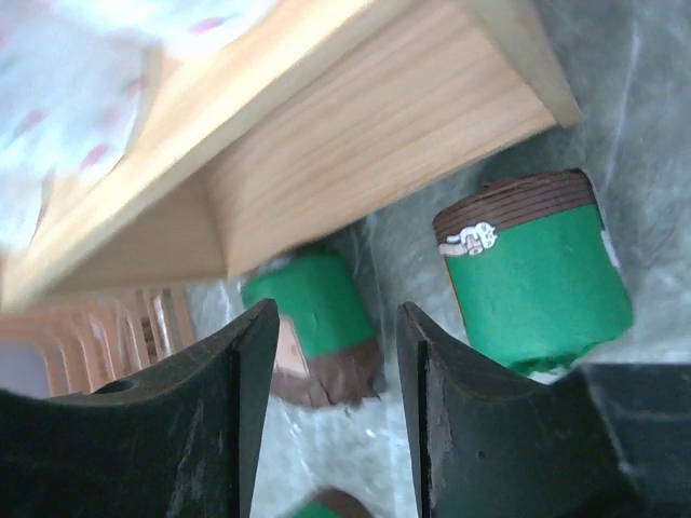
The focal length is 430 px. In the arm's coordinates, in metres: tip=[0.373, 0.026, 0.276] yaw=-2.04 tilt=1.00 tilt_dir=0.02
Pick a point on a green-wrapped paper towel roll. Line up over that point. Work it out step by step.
Green-wrapped paper towel roll: at (526, 250)
Where the gripper would land: (495, 272)
Offset right in the picture ≈ 0.019 m
Offset up in the picture ≈ 0.015 m
Picture right, in the arm's axes = (cos(yaw), sin(yaw)) = (cos(-2.04), sin(-2.04)) = (-0.452, -0.892)
Picture up, in the arm's axes = (-sin(yaw), cos(yaw)) = (0.892, -0.452)
Move = offset right × picture right + offset up × picture up = 0.019 × (-0.452, -0.892) + 0.015 × (0.892, -0.452) = (0.005, -0.024) m
New position = tip + move = (0.373, 0.026) + (0.005, -0.024) = (0.378, 0.002) m
Length of the move = √(0.005² + (-0.024)²) = 0.025 m
Lined up before moving (within 0.02 m)? 0.025 ≥ 0.02, so no
